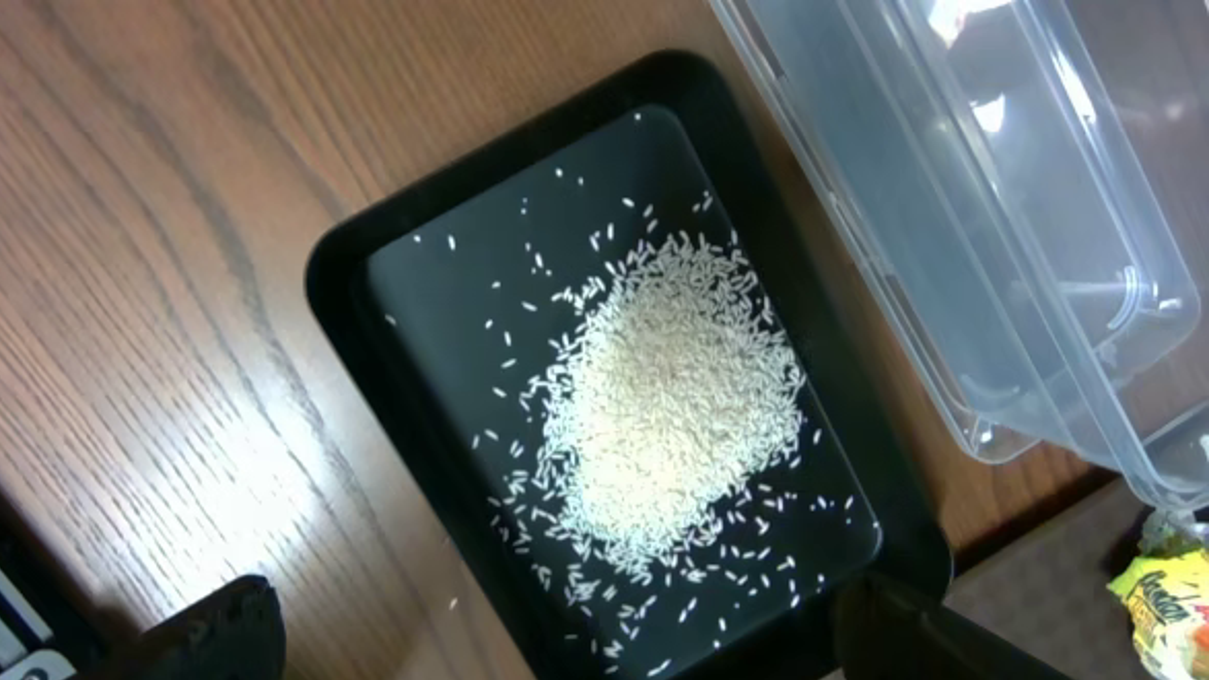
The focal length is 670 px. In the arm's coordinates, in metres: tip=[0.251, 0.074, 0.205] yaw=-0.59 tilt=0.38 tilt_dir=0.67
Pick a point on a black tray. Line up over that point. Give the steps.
Black tray: pixel (406, 299)
Spot straight below the gripper: (495, 398)
Error right in the picture ≈ -0.040 m
Error up in the picture ≈ 0.043 m
Picture right, in the arm's axes = (cos(yaw), sin(yaw)) = (cos(-0.59), sin(-0.59)) = (0.831, -0.556)
Picture up, in the arm's axes = (-sin(yaw), cos(yaw)) = (0.556, 0.831)
Move = error right · picture right + error up · picture up = -0.040 · (0.831, -0.556) + 0.043 · (0.556, 0.831) = (-0.009, 0.058) m
Target = tip + move = (0.251, 0.074) + (-0.009, 0.058) = (0.242, 0.132) m
Length of the move = √((-0.009)² + 0.058²) = 0.059 m
Lined up before the move (within 0.02 m)? 0.059 ≥ 0.02, so no
